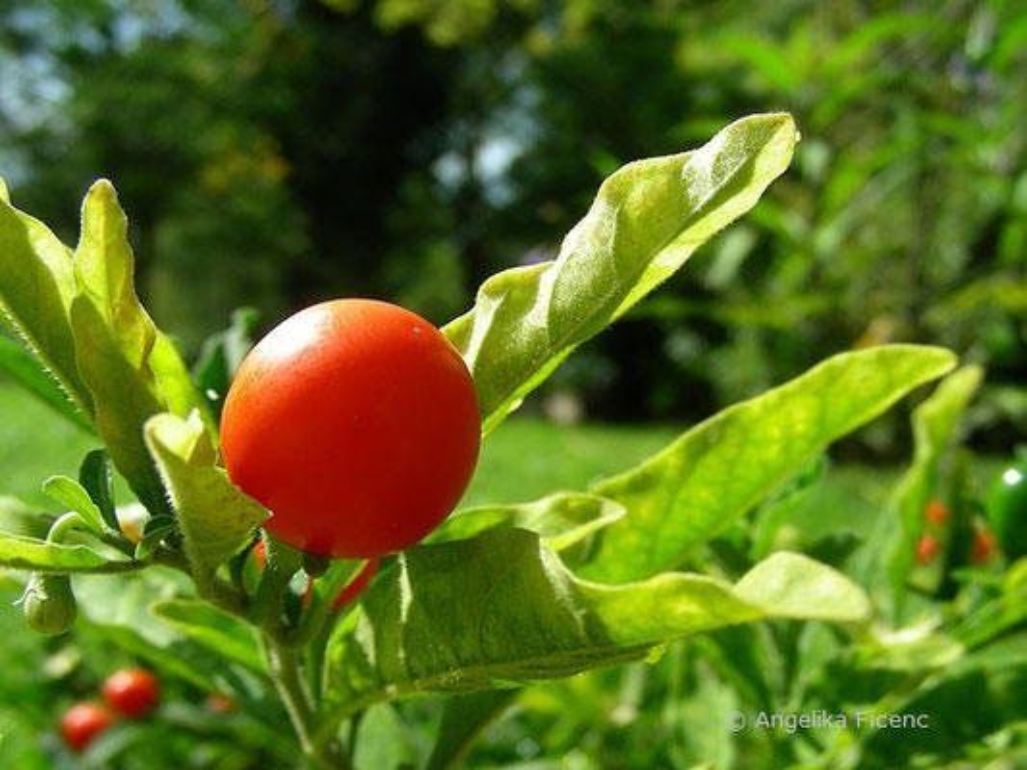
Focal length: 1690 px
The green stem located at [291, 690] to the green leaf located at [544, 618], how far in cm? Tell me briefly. About 3 cm apart.
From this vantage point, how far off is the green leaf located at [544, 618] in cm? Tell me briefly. I'd say 10 cm.
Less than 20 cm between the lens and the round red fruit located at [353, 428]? yep
